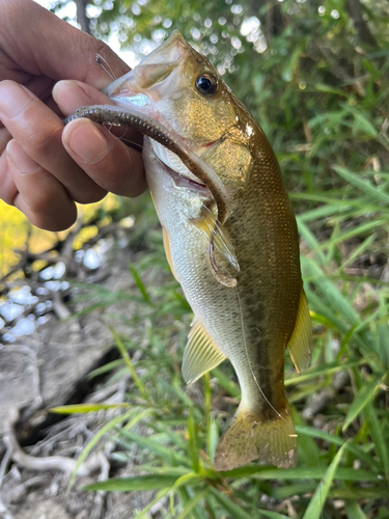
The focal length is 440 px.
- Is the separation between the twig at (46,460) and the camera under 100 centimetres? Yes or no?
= Yes
